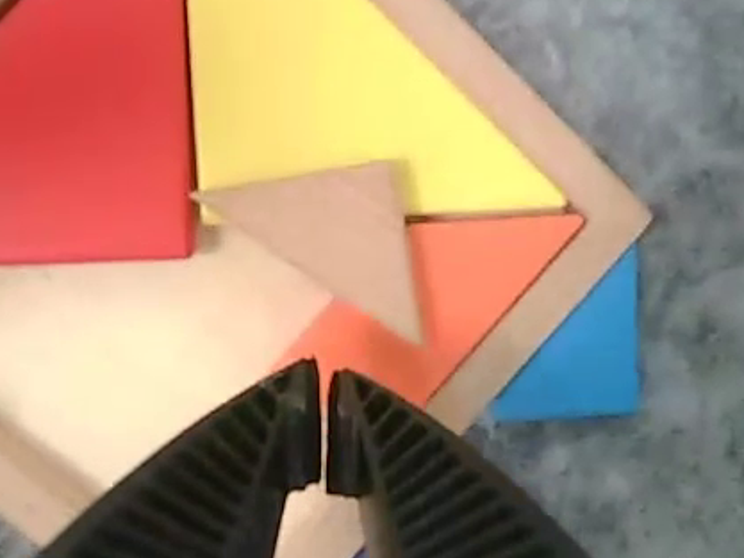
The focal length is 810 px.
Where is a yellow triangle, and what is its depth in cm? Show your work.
Pixel: (316, 65)
Endpoints: (200, 186), (379, 11)
Size in the image = √((379 - 200)² + (186 - 11)²) = 250 px
True size ≈ 4.4 cm
Depth = focal length · true size / size in the image = 810 · 4.4 / 250 = 14.3 cm
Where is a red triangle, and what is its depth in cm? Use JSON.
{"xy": [47, 134], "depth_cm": 13.7}
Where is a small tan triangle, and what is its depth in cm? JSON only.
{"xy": [336, 232], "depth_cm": 14.6}
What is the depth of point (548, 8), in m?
0.158
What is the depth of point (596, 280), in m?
0.156
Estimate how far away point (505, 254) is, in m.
0.152
